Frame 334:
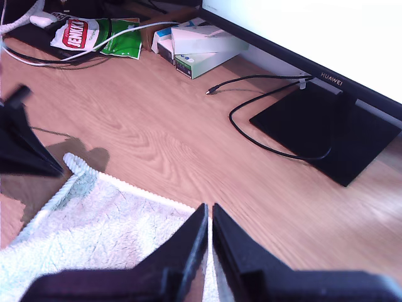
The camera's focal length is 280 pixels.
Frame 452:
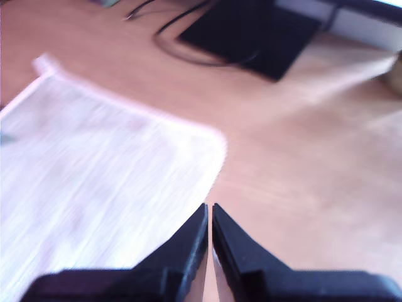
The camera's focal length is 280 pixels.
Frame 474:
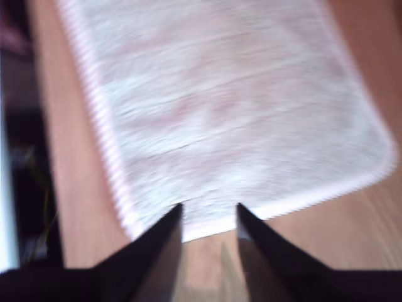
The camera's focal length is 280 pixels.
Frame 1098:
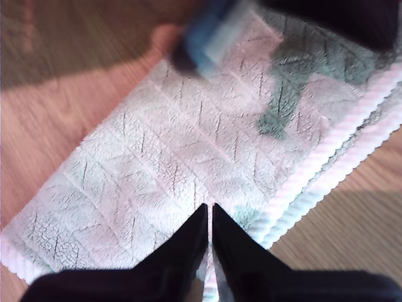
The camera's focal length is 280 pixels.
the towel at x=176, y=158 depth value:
18.7cm
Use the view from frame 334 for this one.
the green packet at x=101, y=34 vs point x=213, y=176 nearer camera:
point x=213, y=176
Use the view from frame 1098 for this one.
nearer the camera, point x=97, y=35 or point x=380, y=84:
point x=380, y=84
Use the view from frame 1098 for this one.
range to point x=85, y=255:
18.3cm
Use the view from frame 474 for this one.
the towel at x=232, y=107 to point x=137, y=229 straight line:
12.8cm
